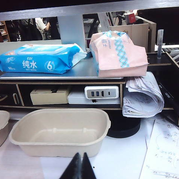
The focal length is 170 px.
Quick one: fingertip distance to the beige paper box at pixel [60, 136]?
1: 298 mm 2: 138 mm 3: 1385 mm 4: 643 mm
1
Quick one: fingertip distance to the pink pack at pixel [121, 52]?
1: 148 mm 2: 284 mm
2
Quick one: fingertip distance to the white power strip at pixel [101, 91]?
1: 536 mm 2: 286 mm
2
